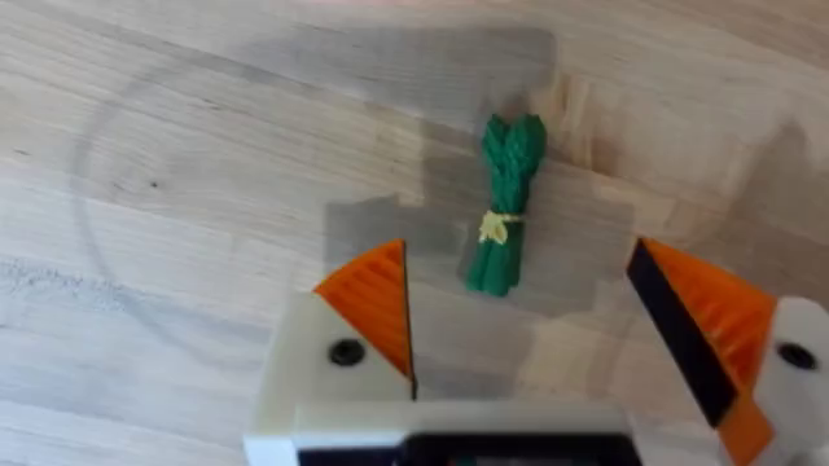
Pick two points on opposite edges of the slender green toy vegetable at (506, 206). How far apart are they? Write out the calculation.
Physical size ≈ 9.5 cm
Edge pixels: (496, 295), (517, 120)
Size in pixels = √((517 − 496)² + (295 − 120)²) = 176 px
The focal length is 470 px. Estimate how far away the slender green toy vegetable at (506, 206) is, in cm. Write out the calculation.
Depth = focal length × physical size ÷ size in pixels = 470 × 9.5 ÷ 176 = 25.4 cm
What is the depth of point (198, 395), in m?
0.29
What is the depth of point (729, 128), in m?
0.27
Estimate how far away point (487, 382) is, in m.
0.30
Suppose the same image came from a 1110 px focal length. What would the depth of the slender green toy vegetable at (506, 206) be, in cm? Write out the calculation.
Depth = focal length × physical size ÷ size in pixels = 1110 × 9.5 ÷ 176 = 59.9 cm
